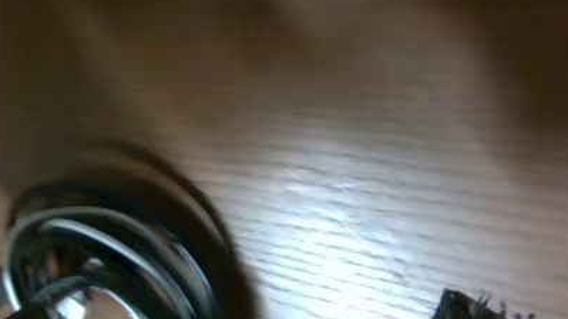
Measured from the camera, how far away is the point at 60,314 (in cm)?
19.9

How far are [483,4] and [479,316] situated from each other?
8.1 centimetres

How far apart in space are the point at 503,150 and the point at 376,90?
3.8cm

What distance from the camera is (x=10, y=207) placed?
207mm

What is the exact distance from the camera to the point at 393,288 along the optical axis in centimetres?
15.4

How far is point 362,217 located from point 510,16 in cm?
6.9

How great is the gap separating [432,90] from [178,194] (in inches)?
3.74

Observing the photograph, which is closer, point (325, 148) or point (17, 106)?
point (325, 148)

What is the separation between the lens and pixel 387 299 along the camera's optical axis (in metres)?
0.155

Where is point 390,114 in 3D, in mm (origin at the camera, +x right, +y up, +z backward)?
(31, 13, -141)

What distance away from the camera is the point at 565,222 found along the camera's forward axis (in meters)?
0.133

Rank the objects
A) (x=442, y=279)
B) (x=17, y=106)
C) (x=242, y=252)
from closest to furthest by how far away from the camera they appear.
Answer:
(x=442, y=279), (x=242, y=252), (x=17, y=106)

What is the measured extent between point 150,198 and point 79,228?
3.1 centimetres

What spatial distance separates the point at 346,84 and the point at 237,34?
0.128ft

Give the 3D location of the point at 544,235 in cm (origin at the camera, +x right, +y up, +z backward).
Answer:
(7.2, -2.1, -13.5)

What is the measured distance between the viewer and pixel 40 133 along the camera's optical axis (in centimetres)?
18.9

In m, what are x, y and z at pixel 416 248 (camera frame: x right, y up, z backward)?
(0.041, -0.028, -0.148)

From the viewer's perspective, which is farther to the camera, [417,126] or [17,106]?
[17,106]

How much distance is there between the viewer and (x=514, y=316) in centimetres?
14.3

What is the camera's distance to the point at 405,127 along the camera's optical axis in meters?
0.140

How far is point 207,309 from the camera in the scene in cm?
17.3

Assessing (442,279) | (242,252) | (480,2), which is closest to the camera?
(480,2)

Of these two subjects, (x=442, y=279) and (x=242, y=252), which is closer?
(x=442, y=279)
